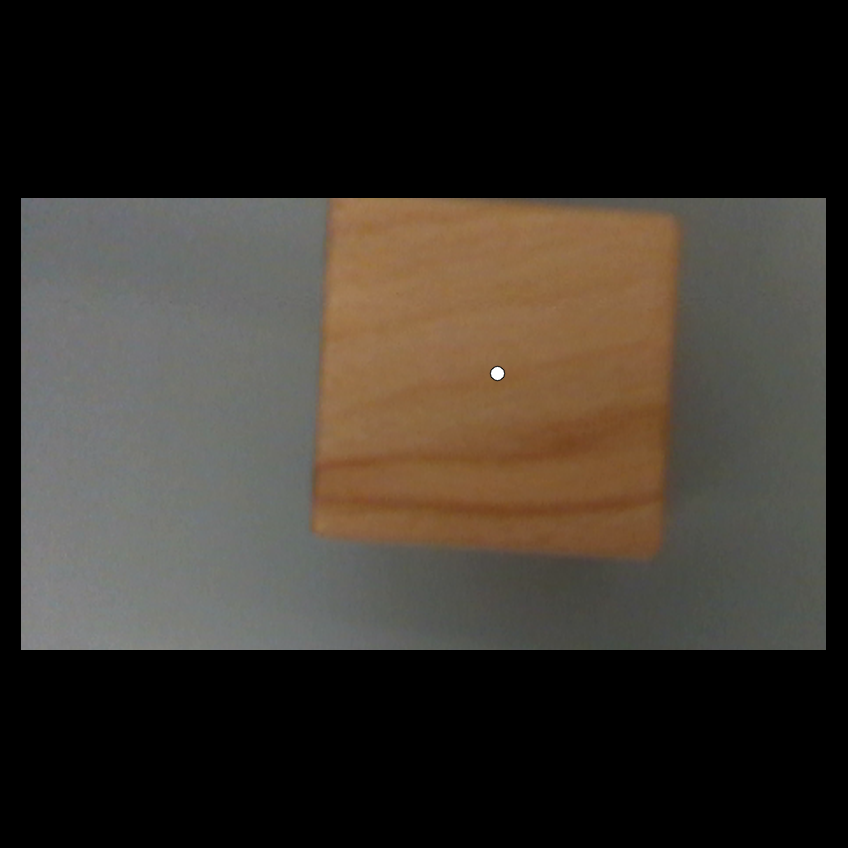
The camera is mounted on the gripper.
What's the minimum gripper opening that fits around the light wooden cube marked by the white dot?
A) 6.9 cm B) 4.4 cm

B

